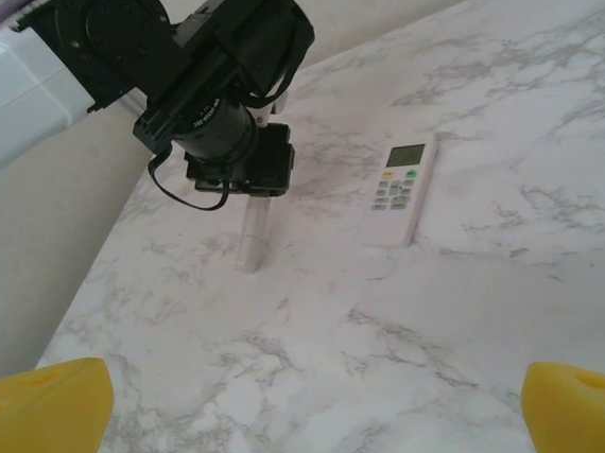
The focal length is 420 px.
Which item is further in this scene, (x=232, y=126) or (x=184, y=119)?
(x=232, y=126)

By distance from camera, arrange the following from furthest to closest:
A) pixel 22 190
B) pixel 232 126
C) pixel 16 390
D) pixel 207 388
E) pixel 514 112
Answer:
pixel 22 190 → pixel 207 388 → pixel 514 112 → pixel 232 126 → pixel 16 390

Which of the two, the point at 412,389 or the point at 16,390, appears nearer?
the point at 16,390

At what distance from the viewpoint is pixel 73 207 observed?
0.805 metres

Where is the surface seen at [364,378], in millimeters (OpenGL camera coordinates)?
(49, -121, -332)

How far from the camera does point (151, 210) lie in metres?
0.728

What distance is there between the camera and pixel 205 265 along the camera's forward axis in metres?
0.543

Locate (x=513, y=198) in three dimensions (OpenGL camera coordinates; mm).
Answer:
(176, 23, -343)

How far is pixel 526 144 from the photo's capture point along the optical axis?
0.363m

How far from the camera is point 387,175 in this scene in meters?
0.419

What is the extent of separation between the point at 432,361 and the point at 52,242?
2.366 ft

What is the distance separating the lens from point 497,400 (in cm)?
27.0

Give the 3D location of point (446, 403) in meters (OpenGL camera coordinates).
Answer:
(0.100, -0.123, -0.286)

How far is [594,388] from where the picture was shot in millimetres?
75

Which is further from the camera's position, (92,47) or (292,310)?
(292,310)

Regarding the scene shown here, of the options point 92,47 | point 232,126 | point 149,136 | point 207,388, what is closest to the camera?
point 92,47

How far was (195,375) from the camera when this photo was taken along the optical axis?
1.450ft

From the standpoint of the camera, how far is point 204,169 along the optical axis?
13.75 inches

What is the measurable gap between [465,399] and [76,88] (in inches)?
12.20

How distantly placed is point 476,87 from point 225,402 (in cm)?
41.1

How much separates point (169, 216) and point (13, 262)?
0.288m

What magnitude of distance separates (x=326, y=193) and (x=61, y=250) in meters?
0.562

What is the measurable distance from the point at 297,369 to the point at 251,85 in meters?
0.243
